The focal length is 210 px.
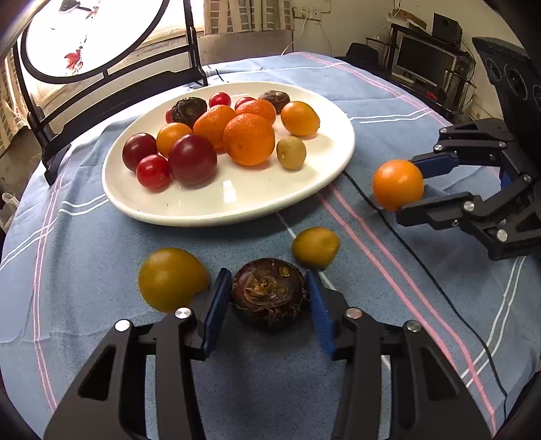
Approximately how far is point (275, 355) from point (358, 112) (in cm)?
32.5

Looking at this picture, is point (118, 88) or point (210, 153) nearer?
point (210, 153)

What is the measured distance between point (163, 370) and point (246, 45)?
1.212 meters

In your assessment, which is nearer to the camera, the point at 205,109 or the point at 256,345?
the point at 256,345

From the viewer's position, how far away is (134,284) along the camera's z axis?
11.8 centimetres

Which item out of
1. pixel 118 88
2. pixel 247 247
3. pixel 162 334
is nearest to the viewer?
pixel 162 334

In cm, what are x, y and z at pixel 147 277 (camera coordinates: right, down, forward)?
(-6.2, 2.8, 9.2)

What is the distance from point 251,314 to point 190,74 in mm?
412

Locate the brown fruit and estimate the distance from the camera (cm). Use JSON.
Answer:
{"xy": [269, 291], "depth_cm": 10.0}

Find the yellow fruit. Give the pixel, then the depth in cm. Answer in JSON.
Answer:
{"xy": [172, 278], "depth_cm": 9.5}

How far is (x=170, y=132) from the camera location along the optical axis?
16.2 centimetres

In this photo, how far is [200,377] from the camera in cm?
8.7

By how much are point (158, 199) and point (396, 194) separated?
174 millimetres

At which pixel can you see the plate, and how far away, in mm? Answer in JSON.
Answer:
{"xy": [236, 202], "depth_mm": 153}

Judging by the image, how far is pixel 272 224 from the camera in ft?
0.491

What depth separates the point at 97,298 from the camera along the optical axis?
0.359 feet

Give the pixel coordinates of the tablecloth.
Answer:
[84,257]

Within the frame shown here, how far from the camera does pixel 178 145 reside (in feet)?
0.460

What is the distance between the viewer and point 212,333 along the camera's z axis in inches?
2.87

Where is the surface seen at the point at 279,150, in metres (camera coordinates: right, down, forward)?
(0.010, -0.058, 0.161)

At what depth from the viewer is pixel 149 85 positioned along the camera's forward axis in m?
0.276
